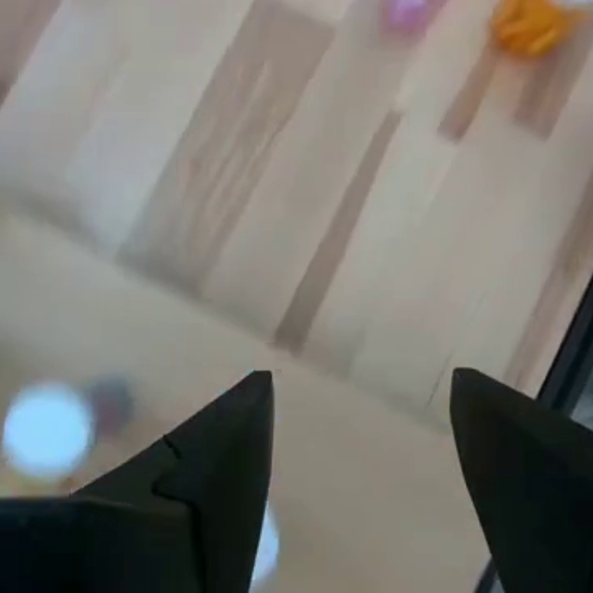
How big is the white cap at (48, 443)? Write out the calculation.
Actual size ≈ 2.9 cm
Edge pixels: (48, 384), (48, 480)
Apparent size = 480 − 384 = 96 px
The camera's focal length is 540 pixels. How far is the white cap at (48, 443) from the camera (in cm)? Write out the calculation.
Distance from the camera = focal length × actual size / apparent size = 540 × 2.9 / 96 = 16.3 cm
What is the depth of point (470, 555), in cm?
23.5
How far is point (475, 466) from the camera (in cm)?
9.4
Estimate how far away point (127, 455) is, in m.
0.23
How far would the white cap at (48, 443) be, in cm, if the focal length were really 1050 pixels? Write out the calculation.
Distance from the camera = focal length × actual size / apparent size = 1050 × 2.9 / 96 = 31.7 cm
